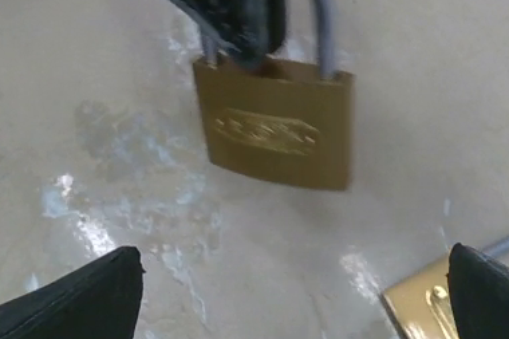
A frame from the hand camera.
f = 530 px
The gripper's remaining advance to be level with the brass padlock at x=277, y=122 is 7.1cm.
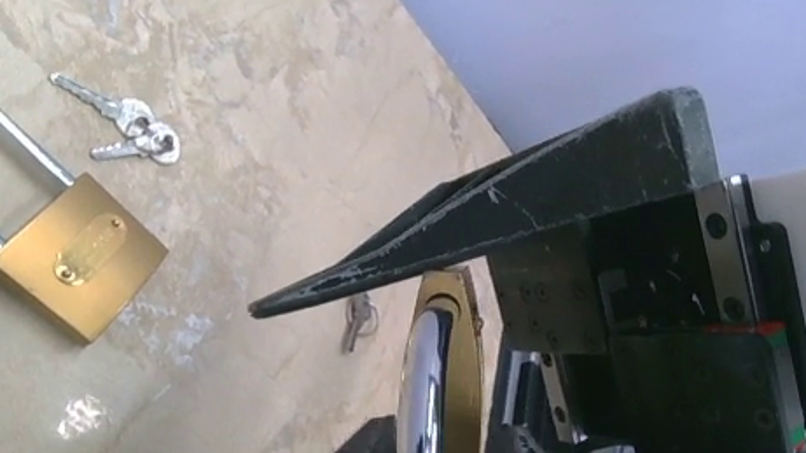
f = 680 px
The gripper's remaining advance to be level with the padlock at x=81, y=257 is 11.1cm.
